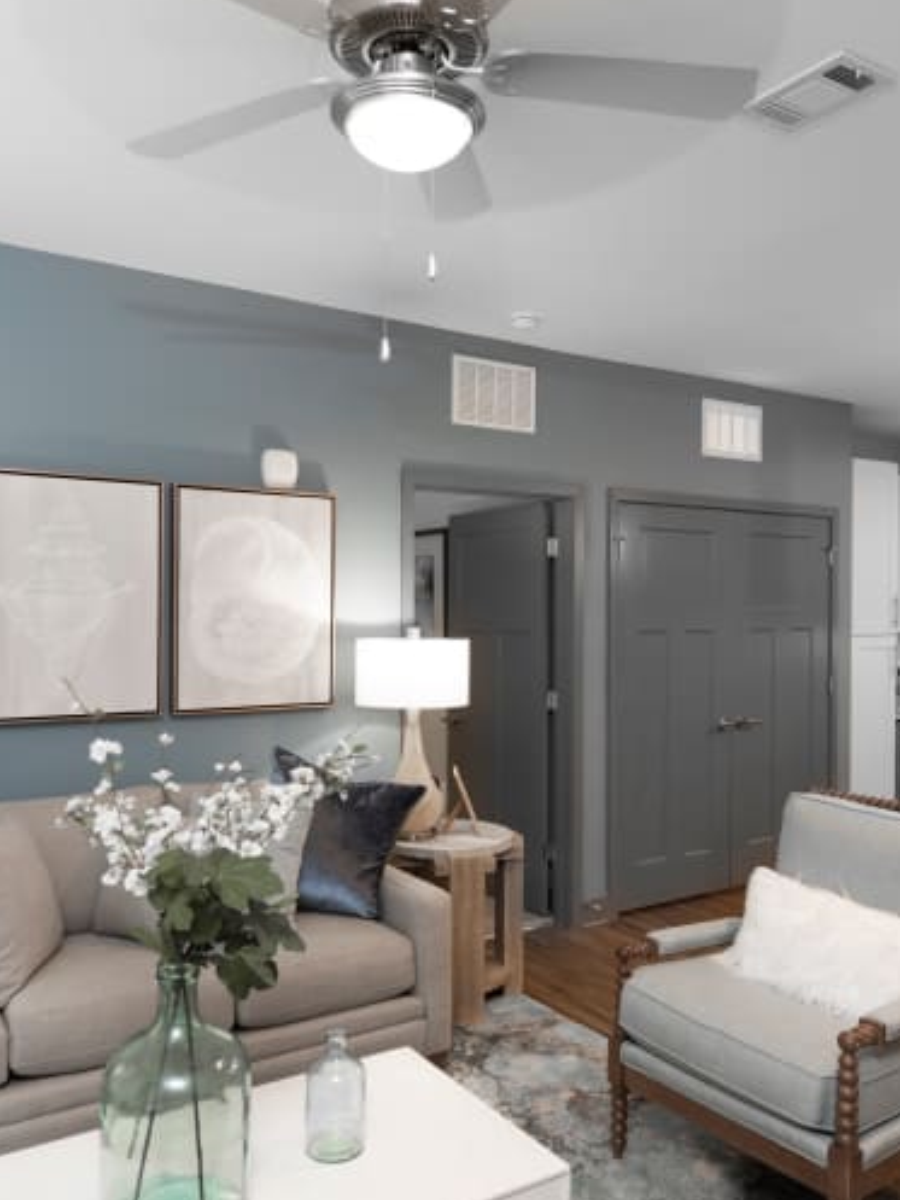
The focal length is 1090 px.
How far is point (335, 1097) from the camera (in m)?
2.01
